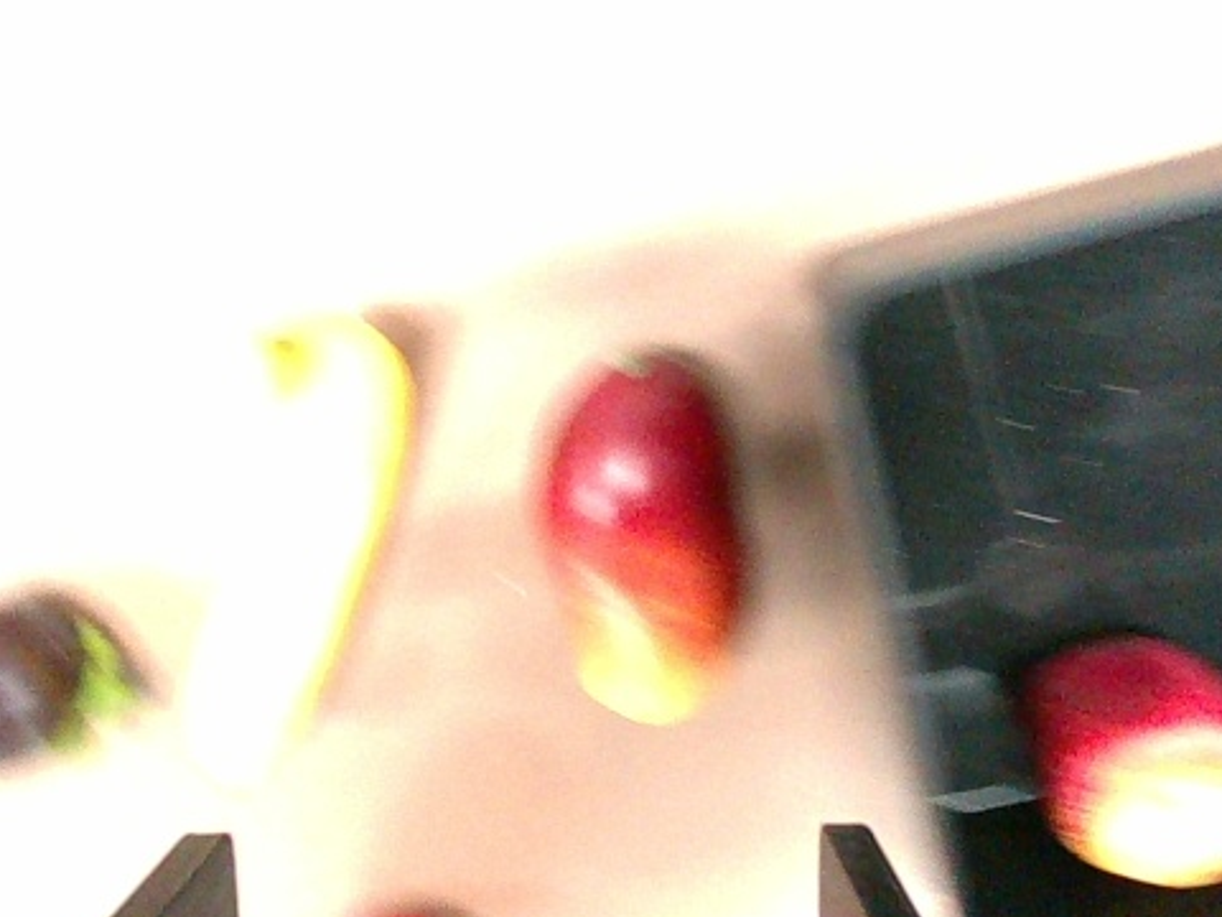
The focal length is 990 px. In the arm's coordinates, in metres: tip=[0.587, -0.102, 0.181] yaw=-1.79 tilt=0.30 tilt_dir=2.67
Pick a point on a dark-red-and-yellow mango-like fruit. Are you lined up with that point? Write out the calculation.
Dark-red-and-yellow mango-like fruit: at (645, 528)
Going straight down, the gripper lands at: (592, 527)
Offset right in the image ≈ 0.015 m
Offset up in the image ≈ 0.000 m
Image right, in the arm's axes = (cos(yaw), sin(yaw)) = (cos(-1.79), sin(-1.79)) = (-0.217, -0.976)
Image up, in the arm's axes = (-sin(yaw), cos(yaw)) = (0.976, -0.217)
Move = offset right × image right + offset up × image up = 0.015 × (-0.217, -0.976) + 0.000 × (0.976, -0.217) = (-0.003, -0.015) m
Goal = tip + move = (0.587, -0.102) + (-0.003, -0.015) = (0.584, -0.117) m
Distance to move = √((-0.003)² + (-0.015)²) = 0.015 m
Lined up (within 0.02 m)? 0.015 < 0.02, so yes
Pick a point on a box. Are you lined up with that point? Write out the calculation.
Box: at (1149, 390)
Going straight down, the gripper lands at: (592, 527)
Offset right in the image ≈ 0.176 m
Offset up in the image ≈ 0.025 m
Image right, in the arm's axes = (cos(yaw), sin(yaw)) = (cos(-1.79), sin(-1.79)) = (-0.217, -0.976)
Image up, in the arm's axes = (-sin(yaw), cos(yaw)) = (0.976, -0.217)
Move = offset right × image right + offset up × image up = 0.176 × (-0.217, -0.976) + 0.025 × (0.976, -0.217) = (-0.014, -0.177) m
Goal = tip + move = (0.587, -0.102) + (-0.014, -0.177) = (0.573, -0.279) m
Distance to move = √((-0.014)² + (-0.177)²) = 0.178 m
Lined up (within 0.02 m)? 0.178 ≥ 0.02, so no
